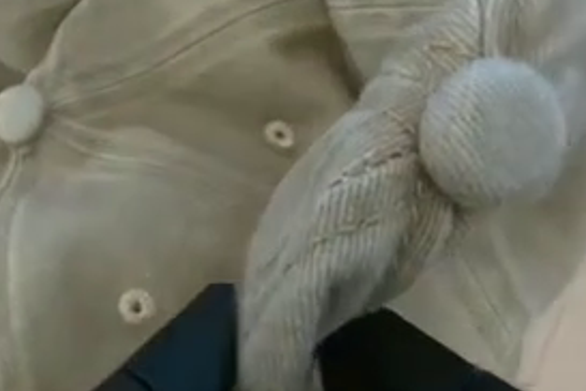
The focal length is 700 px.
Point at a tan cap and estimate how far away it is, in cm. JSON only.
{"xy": [80, 170], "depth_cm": 18.2}
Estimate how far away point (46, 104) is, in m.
0.19
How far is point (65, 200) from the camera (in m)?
0.17
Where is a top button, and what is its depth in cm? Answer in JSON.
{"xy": [492, 125], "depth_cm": 8.9}
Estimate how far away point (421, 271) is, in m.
0.10
